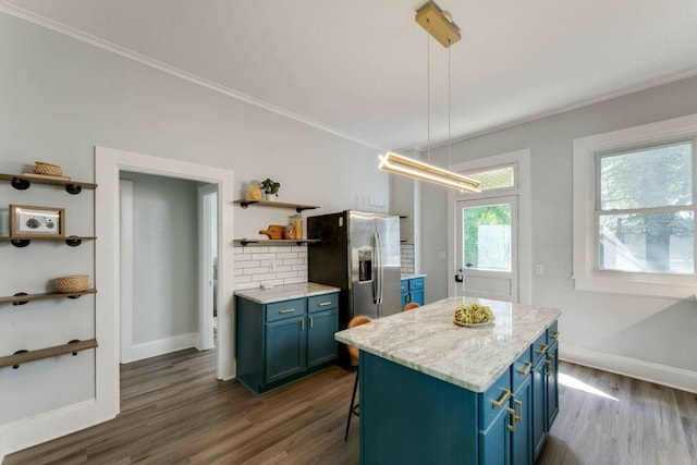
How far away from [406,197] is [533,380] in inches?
138

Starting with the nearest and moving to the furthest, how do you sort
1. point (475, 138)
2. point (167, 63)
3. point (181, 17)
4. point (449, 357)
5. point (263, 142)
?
point (449, 357) → point (181, 17) → point (167, 63) → point (263, 142) → point (475, 138)

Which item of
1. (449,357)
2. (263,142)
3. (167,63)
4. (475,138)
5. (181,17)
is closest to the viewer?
(449,357)

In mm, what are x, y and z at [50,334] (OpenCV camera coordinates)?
(-2177, 748, 2160)

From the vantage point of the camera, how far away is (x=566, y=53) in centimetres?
249

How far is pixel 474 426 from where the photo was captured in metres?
1.21

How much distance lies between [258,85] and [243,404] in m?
3.04

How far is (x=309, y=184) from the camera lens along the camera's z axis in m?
3.89

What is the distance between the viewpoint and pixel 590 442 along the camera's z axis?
2.12 m

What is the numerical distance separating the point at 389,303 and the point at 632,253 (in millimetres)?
2679

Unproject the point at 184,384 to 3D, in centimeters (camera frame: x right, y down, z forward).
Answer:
(-164, 153, 296)

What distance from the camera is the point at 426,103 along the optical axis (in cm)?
341

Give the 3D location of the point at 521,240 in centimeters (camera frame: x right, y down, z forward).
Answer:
(226, 10, 387)

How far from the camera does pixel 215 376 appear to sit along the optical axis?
3.17m

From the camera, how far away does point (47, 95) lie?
2162mm

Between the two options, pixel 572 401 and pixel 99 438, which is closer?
pixel 99 438

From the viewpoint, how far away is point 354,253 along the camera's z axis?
3.38 meters

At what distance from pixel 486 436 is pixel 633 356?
3.08m

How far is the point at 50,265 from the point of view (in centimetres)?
216

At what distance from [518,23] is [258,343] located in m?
3.35

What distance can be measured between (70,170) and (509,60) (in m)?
3.68

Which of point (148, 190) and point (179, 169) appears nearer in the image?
point (179, 169)

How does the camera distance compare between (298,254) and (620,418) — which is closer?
(620,418)
